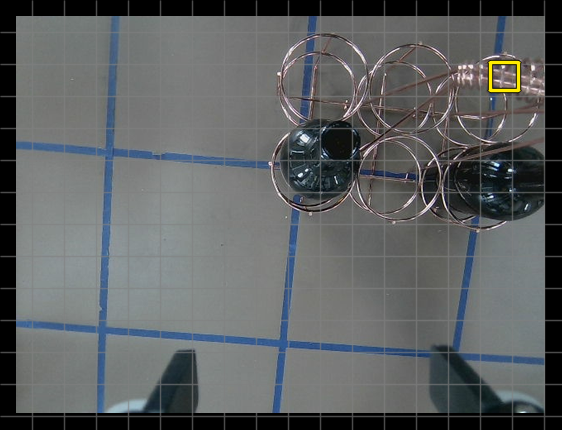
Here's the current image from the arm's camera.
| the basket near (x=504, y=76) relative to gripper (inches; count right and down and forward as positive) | 3.5, -4.8, 1.0 |
